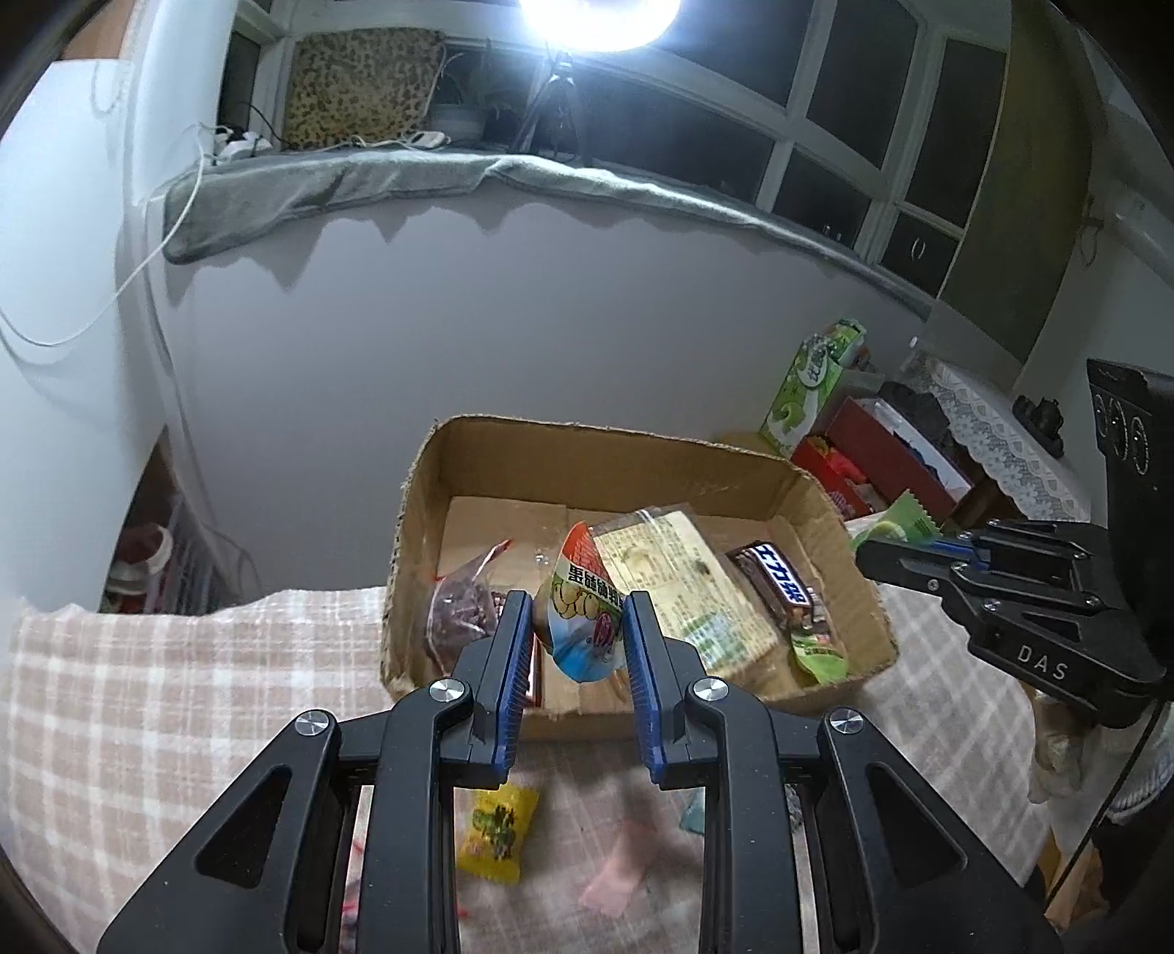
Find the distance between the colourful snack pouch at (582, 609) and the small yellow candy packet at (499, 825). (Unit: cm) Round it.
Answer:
Around 13 cm.
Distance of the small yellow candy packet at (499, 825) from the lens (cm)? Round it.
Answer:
Around 15 cm.
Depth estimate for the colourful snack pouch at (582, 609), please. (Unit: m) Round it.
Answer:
Around 0.11 m.
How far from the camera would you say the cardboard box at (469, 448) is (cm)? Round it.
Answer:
Around 27 cm.
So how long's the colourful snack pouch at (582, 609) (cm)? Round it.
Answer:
Around 4 cm.
